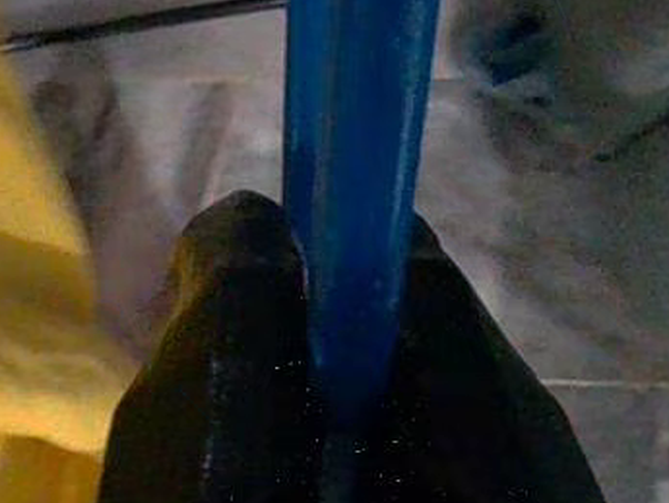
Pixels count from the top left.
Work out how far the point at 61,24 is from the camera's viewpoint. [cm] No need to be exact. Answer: About 80 cm from the camera.
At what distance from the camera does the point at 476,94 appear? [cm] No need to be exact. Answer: The point at 476,94 sits about 79 cm away.
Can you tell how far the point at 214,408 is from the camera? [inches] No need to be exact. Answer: 2 in from the camera.
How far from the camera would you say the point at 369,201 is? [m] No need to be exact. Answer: Roughly 0.06 m.
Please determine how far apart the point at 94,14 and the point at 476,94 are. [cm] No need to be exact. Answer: I get 41 cm.
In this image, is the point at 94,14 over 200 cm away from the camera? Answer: No.
